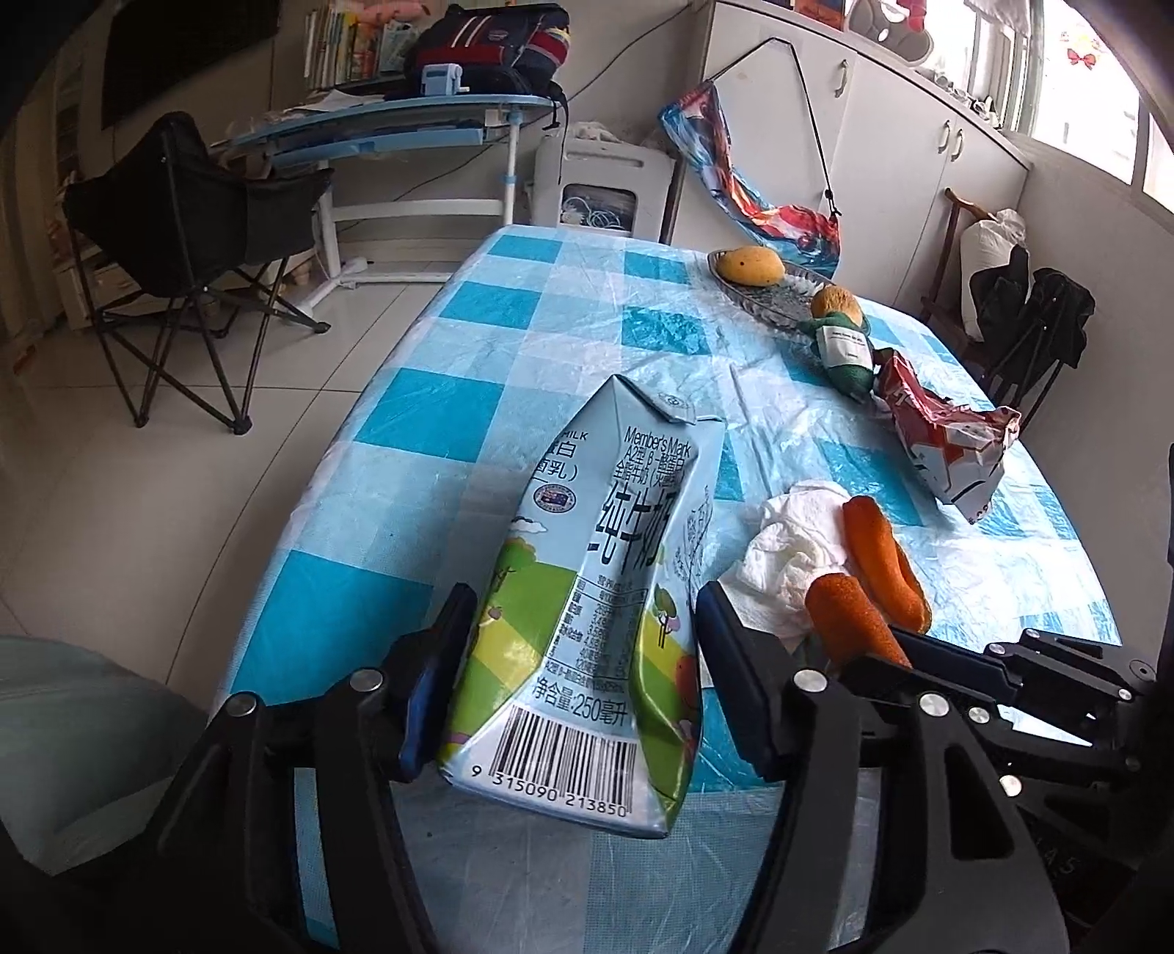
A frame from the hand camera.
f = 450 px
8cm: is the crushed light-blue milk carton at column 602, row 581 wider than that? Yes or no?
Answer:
No
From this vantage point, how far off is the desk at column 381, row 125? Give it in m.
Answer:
0.718m
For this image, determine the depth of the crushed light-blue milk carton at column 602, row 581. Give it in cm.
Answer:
9.8cm
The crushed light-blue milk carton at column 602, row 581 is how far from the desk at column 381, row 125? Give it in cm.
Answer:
113.4cm
